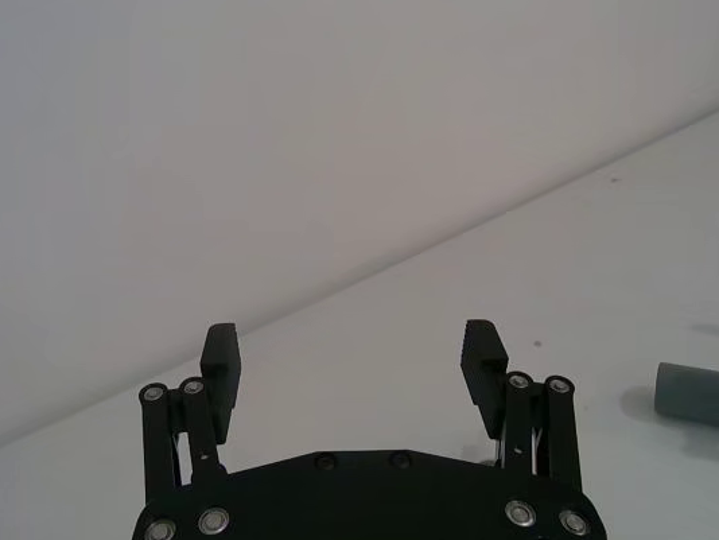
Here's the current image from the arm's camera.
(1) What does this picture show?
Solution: A black two-fingered gripper is open over a plain white surface beside a pale wall, with part of a grey-green cylindrical object at the right edge.
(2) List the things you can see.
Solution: Black gripper, white surface, pale wall, grey-green cylindrical object
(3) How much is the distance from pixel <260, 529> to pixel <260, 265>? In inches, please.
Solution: 11.9
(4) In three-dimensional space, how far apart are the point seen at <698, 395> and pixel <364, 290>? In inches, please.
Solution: 8.8
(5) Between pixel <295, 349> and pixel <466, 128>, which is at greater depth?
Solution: pixel <466, 128>
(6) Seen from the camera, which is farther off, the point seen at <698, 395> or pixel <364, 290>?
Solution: pixel <364, 290>
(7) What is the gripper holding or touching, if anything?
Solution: Nothing; its fingers are open and empty
